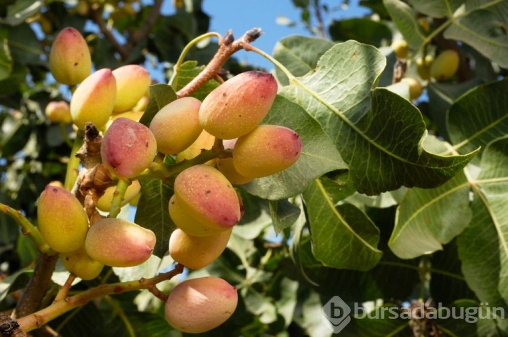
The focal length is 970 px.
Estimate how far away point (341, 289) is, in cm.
38.0
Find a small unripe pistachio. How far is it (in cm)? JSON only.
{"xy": [94, 99], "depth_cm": 28.5}
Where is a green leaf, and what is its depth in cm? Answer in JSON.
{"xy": [370, 122], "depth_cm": 29.3}
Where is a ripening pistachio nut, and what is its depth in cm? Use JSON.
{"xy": [238, 104], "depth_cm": 24.8}
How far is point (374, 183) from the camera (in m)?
0.297
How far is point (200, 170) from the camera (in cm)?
24.7
